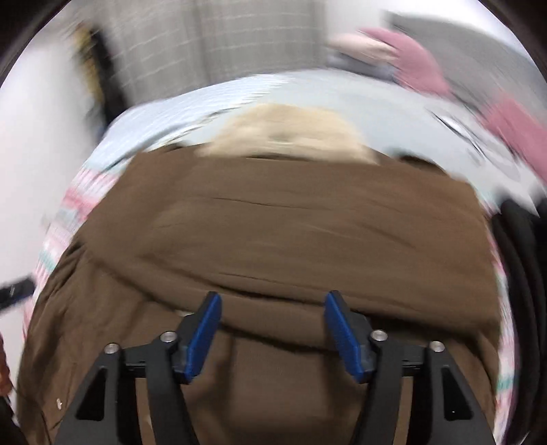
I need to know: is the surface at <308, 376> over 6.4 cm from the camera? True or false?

true

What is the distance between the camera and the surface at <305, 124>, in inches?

11.5

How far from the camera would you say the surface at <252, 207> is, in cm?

19.3

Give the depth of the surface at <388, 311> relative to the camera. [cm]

11.1

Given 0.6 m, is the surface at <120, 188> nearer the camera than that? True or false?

true

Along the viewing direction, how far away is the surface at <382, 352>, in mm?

62

